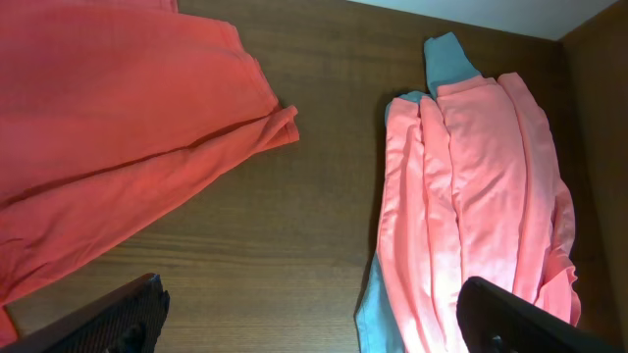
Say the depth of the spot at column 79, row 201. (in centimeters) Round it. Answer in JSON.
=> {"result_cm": 37}
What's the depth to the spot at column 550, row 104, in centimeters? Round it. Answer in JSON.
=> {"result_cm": 58}
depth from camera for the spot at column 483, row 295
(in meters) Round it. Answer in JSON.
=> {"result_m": 0.08}
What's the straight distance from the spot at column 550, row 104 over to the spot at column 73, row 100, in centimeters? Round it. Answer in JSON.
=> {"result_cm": 76}
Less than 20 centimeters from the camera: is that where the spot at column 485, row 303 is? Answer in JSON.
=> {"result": true}
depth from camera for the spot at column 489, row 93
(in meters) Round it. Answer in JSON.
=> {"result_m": 0.50}
